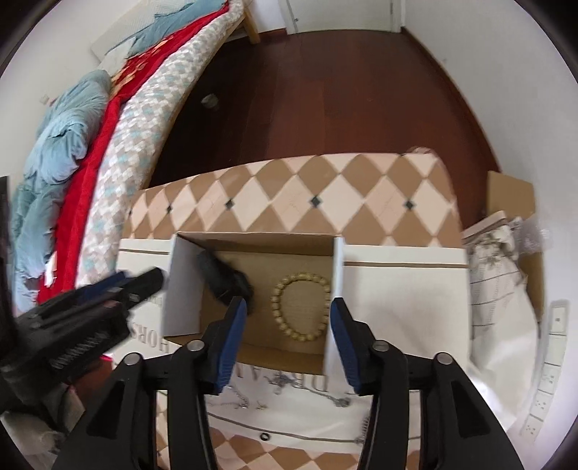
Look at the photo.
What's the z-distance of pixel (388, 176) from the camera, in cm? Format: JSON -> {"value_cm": 26.3}
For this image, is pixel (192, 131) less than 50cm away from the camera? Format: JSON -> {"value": false}
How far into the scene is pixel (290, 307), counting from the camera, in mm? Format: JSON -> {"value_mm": 250}
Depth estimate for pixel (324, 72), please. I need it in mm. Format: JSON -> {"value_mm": 957}
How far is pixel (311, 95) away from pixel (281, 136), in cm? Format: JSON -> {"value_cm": 31.5}
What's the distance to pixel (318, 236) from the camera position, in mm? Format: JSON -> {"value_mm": 194}
